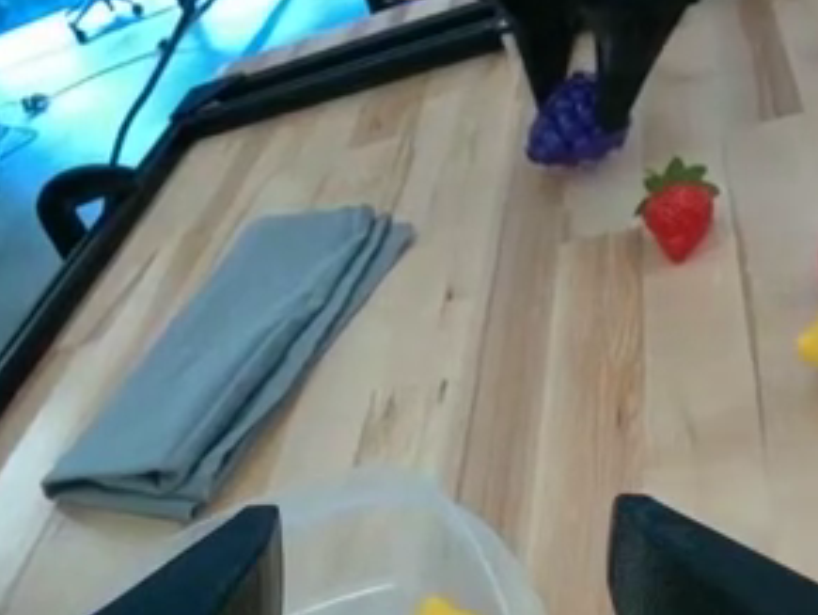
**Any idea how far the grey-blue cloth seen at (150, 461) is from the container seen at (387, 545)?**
Approx. 13.2 cm.

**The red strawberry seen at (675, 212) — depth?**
Approx. 43.6 cm.

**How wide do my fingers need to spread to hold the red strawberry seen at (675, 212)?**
Approx. 3.6 cm.

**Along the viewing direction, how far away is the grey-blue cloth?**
Approx. 44.2 cm.

